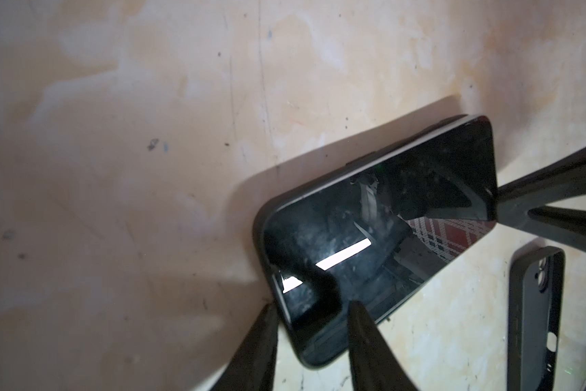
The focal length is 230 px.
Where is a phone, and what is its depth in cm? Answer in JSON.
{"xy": [341, 249], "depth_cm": 9.8}
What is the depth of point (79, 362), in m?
0.070
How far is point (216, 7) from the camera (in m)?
0.081
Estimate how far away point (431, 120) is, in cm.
13.7
